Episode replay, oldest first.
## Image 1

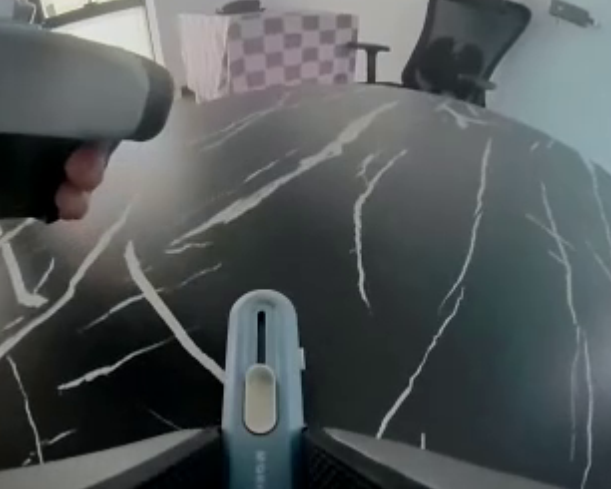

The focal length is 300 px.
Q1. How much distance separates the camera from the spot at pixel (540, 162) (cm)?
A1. Approximately 33.0 cm.

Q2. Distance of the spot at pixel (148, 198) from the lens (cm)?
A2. Approximately 22.1 cm.

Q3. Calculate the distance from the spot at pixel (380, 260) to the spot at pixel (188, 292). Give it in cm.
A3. Approximately 11.6 cm.

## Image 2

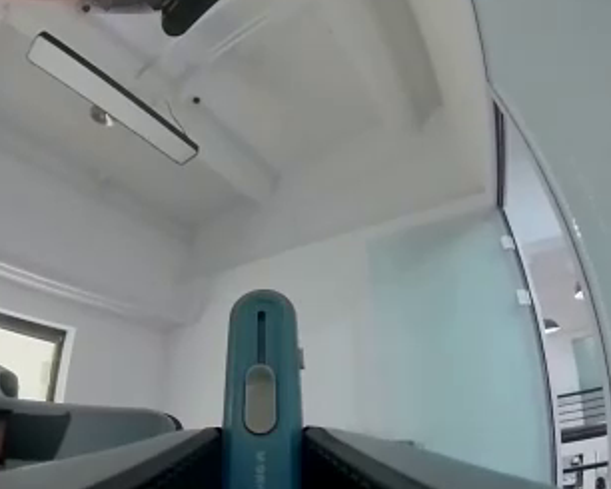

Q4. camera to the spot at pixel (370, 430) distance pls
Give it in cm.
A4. Approximately 162.9 cm.

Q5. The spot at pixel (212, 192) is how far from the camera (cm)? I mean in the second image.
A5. Approximately 317.6 cm.

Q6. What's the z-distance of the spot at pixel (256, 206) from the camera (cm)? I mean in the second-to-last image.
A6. Approximately 21.8 cm.

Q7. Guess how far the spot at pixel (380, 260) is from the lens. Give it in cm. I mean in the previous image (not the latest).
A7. Approximately 18.5 cm.

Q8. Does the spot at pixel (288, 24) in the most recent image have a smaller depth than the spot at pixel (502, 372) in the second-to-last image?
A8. Nope.

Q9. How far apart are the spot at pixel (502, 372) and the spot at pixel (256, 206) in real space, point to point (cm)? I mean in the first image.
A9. Approximately 18.5 cm.

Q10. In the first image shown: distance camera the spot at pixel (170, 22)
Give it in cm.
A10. Approximately 215.4 cm.

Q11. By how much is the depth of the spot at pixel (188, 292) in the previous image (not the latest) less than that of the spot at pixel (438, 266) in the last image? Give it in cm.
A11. 174.0 cm.

